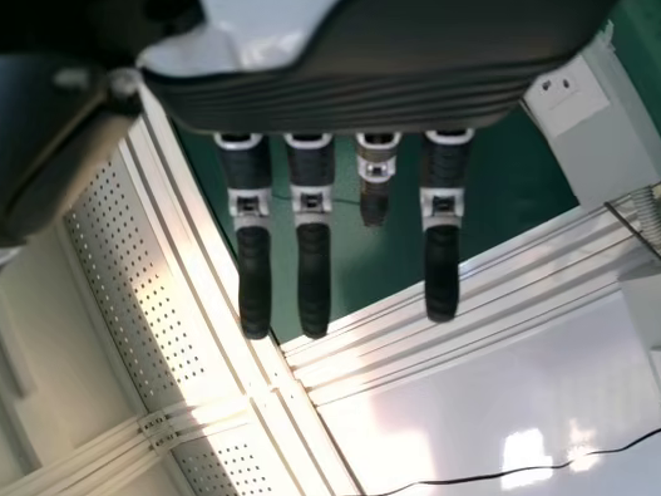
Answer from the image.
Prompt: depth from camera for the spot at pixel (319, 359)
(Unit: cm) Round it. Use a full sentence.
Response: The spot at pixel (319, 359) is at a depth of 73 centimeters.

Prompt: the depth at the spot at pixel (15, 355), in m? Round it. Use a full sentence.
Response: The z-distance from the camera to the spot at pixel (15, 355) is 0.72 meters.

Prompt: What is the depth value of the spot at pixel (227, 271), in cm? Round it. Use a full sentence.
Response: The range from the camera to the spot at pixel (227, 271) is 77 centimeters.

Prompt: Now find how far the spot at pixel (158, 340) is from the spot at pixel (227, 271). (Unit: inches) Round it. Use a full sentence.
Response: As the crow flies, the spot at pixel (227, 271) to the spot at pixel (158, 340) is 9 inches.

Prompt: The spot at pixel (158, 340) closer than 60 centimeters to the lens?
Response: No

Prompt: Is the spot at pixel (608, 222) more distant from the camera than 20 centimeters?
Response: Yes

